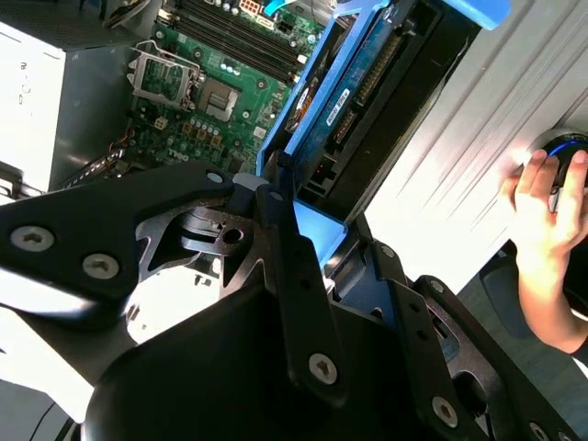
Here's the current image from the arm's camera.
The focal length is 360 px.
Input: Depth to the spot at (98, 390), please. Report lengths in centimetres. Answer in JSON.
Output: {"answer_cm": 5.4}
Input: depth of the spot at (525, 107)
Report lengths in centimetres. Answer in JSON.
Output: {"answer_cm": 41.9}
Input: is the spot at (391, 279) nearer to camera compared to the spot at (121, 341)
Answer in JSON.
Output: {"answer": false}
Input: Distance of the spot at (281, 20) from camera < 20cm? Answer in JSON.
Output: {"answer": false}
